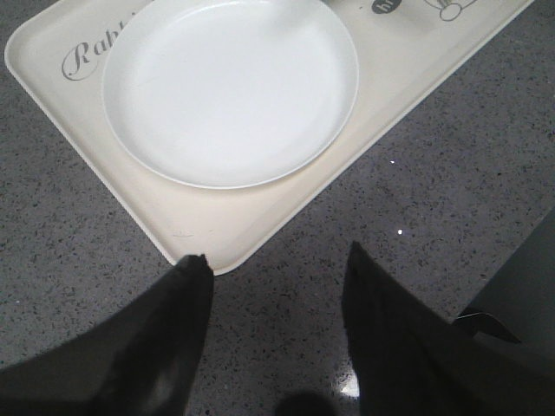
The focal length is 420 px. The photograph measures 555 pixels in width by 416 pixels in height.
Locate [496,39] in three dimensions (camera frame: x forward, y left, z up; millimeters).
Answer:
(334, -170, 116)

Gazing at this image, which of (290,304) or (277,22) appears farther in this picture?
(277,22)

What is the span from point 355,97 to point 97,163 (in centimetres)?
18.6

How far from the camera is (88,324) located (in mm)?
264

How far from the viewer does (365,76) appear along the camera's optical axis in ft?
1.06

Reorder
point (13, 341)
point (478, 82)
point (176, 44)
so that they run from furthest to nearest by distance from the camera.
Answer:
point (176, 44) > point (478, 82) > point (13, 341)

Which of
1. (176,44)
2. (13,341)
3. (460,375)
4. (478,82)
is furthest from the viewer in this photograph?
(176,44)

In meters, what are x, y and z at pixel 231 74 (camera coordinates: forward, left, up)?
(0.328, 0.036, 0.089)

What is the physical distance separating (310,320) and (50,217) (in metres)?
0.19

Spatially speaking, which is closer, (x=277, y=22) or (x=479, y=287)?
(x=479, y=287)

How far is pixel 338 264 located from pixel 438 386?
0.665 feet

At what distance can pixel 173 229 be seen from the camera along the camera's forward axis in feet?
0.93

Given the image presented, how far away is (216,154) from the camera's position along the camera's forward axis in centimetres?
30.1

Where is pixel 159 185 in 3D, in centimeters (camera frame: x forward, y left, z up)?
(29.6, 8.2, 0.3)

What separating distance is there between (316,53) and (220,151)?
4.26 inches

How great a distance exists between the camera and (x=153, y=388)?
0.264 ft

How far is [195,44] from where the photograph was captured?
1.117 ft

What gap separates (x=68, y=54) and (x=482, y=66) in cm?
32.5

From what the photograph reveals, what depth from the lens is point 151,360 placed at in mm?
79

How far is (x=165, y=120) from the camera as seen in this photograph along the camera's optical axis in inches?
12.39

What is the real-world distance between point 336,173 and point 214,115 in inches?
3.97

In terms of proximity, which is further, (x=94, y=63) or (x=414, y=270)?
(x=94, y=63)

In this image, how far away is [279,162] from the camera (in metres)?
0.29
